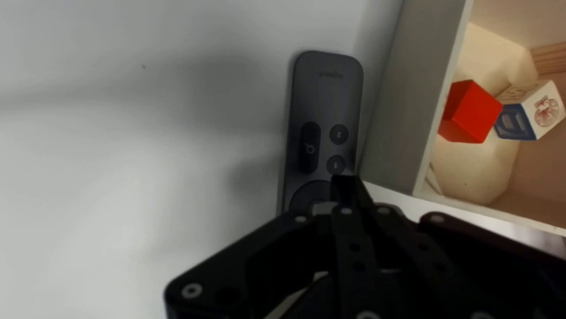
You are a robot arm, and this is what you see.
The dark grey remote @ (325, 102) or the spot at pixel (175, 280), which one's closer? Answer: The spot at pixel (175, 280).
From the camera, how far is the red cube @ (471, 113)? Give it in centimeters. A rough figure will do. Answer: 20 centimeters.
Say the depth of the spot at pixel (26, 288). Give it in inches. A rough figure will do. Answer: 7 inches.
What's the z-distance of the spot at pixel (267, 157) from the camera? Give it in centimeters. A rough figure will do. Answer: 20 centimeters.
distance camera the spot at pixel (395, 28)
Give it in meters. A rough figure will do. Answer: 0.22 meters.
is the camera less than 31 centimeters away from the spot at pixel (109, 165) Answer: Yep.
